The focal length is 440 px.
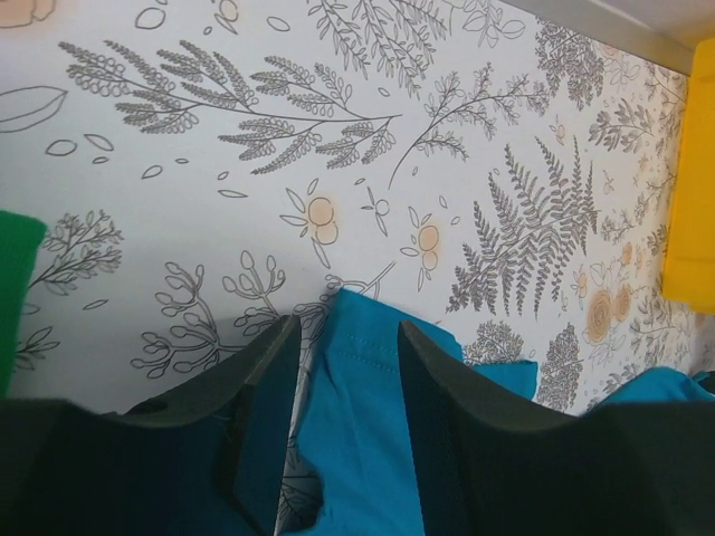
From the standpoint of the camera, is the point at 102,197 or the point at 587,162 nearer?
the point at 102,197

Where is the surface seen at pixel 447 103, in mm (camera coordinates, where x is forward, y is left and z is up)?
(190, -43, 73)

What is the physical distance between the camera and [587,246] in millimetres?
287

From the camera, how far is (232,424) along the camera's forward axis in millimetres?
70

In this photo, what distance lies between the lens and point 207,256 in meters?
0.13

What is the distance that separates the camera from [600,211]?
0.29 m

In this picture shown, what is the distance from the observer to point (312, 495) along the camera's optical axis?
16.8cm

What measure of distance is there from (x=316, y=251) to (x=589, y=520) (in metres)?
0.13

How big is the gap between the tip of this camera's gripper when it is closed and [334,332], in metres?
0.01

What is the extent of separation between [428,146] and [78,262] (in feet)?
0.45

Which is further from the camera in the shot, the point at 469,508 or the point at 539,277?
the point at 539,277

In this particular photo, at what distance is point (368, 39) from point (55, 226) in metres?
0.12

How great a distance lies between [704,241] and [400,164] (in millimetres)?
321

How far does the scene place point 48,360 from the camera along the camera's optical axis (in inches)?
4.35

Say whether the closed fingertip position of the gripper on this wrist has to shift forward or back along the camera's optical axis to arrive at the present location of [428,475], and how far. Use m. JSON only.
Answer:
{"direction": "back", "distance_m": 0.065}

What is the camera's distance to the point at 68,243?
0.362 feet

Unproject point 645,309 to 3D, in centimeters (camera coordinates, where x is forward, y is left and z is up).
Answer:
(36.7, -25.1, -3.2)

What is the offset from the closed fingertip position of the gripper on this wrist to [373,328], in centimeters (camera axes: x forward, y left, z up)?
(2.0, -1.1, -0.4)

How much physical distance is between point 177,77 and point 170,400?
0.09 metres

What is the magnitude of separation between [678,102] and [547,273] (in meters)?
0.23

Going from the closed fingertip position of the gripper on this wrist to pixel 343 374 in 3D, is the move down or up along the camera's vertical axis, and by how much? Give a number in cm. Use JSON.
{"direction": "down", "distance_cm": 2.1}

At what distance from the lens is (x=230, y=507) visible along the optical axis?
70 mm

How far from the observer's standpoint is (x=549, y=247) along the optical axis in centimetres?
25.7

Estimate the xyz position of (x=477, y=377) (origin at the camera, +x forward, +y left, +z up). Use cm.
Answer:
(9.1, -2.7, -2.2)

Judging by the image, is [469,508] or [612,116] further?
[612,116]

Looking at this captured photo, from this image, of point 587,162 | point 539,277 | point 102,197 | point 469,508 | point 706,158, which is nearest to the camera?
point 469,508

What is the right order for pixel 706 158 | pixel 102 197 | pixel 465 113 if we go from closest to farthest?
pixel 102 197 < pixel 465 113 < pixel 706 158
